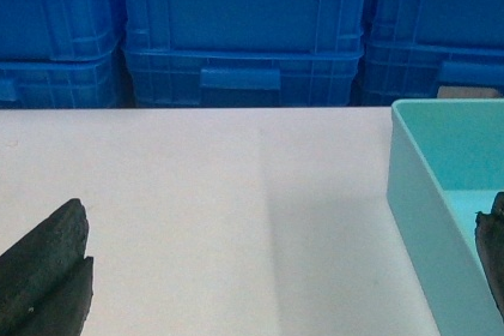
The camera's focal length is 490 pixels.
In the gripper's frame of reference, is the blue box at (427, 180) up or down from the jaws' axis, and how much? 6.1 inches down
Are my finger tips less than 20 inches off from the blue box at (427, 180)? yes
